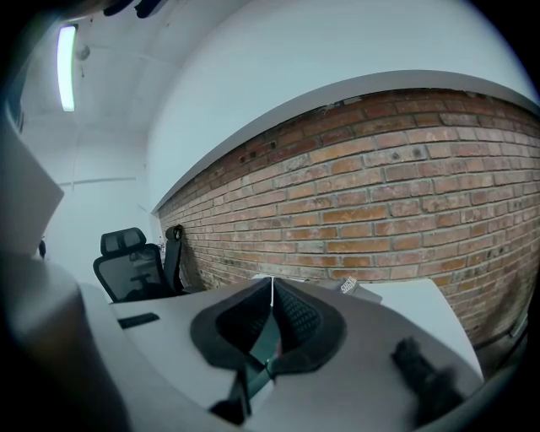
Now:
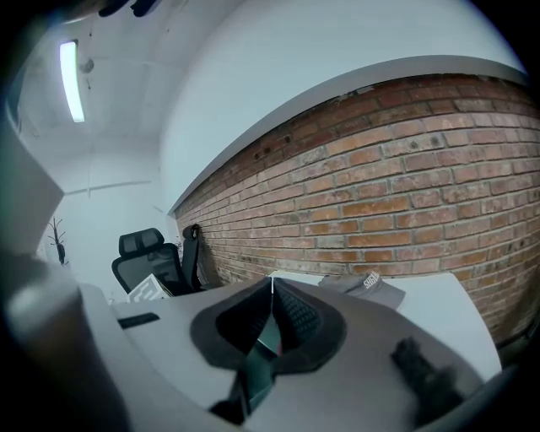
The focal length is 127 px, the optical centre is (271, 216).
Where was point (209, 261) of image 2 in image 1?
[192, 263]
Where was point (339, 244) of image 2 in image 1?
[319, 249]
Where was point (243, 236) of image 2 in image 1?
[226, 239]
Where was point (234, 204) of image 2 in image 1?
[218, 206]
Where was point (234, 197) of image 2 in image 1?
[219, 200]
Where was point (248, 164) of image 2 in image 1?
[233, 168]
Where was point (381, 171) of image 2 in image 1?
[362, 180]
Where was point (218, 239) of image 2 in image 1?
[201, 241]
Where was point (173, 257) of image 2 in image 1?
[155, 258]
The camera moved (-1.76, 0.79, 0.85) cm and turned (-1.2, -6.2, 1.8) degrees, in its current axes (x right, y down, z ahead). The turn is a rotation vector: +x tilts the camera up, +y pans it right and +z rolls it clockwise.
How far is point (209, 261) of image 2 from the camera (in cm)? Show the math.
Same point in image 1: (192, 263)
Lens distortion: too large to triangulate
Estimated depth ≈ 132.8 cm
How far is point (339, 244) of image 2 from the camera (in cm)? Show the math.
Same point in image 1: (319, 249)
Lens distortion: small
Corrected for the turn = (319, 249) rotated by (1.2, 6.2, -1.8) degrees = (336, 246)
Shift in x = 336 − 339 = -3 px, too small to triangulate
Estimated depth ≈ 46.2 cm
